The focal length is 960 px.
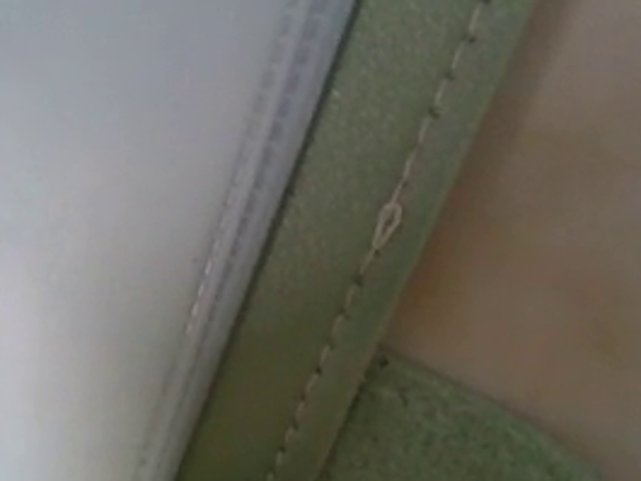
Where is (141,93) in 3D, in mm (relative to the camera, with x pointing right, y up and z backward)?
(-15, 12, -77)

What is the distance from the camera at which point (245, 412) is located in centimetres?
8.5

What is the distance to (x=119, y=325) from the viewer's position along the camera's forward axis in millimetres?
85

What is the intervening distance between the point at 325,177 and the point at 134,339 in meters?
0.02

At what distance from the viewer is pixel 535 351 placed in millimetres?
81

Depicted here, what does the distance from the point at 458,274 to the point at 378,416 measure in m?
0.01

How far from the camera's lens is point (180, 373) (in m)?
0.09

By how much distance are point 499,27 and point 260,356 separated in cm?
3.4

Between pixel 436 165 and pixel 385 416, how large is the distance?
2.3 cm

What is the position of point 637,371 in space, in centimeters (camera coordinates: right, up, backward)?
(2.5, -1.0, -7.9)

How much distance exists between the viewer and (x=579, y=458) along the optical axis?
0.08 meters

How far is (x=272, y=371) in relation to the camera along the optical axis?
3.28 inches

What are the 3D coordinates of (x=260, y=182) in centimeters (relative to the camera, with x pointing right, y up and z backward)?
(-0.5, 0.5, -7.8)

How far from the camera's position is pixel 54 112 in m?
0.08

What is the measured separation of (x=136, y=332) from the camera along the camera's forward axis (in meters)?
0.09

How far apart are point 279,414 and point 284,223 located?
0.70 inches

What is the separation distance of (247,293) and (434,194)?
18 millimetres

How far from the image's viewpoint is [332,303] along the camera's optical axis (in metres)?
0.08
